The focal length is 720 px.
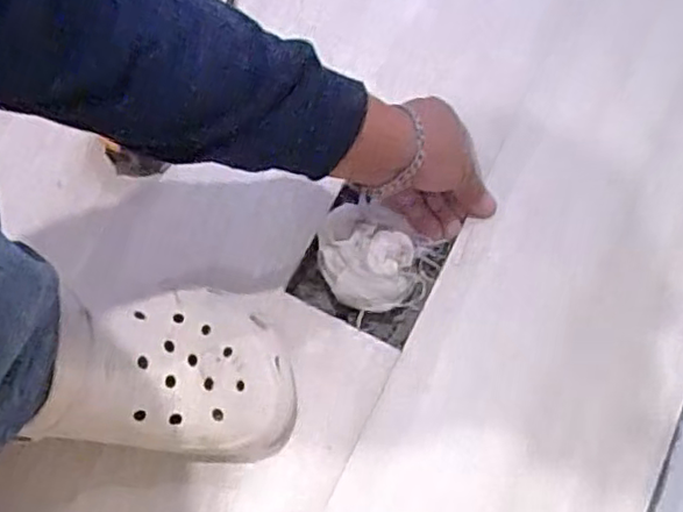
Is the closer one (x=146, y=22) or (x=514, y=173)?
(x=146, y=22)

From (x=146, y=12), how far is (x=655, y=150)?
42.4cm

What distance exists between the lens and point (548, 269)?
1.803ft

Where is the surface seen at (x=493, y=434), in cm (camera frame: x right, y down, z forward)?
(10.9, 12.7, 50.7)

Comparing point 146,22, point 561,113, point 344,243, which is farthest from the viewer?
point 561,113

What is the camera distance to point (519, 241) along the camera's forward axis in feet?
1.831

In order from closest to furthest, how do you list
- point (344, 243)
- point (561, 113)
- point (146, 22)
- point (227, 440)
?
point (146, 22) < point (227, 440) < point (344, 243) < point (561, 113)

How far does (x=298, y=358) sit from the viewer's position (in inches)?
20.85

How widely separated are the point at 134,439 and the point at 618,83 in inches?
18.77

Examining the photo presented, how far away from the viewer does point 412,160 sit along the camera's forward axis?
18.29 inches

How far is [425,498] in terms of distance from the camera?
1.622 ft

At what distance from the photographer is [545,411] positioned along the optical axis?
20.07 inches

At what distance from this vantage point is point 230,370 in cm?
48.5

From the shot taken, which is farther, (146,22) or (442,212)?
(442,212)

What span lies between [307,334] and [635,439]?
24.6 centimetres

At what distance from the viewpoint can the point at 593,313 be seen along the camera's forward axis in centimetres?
53.4

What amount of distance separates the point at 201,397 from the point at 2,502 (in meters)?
0.173

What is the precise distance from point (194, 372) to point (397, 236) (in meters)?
0.177

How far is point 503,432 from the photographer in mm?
507

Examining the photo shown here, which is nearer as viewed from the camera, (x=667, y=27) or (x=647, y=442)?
(x=647, y=442)

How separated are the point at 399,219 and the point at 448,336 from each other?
97mm

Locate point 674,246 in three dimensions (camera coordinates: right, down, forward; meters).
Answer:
(0.258, -0.008, 0.547)

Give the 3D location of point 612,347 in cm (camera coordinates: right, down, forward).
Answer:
(20.0, 6.8, 52.2)
